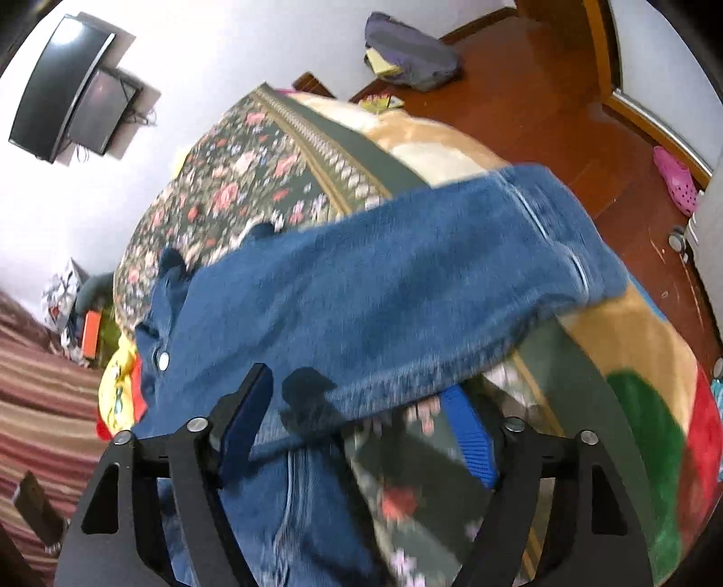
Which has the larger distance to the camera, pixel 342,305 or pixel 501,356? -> pixel 342,305
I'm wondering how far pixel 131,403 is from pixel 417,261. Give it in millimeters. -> 740
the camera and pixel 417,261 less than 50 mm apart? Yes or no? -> No.
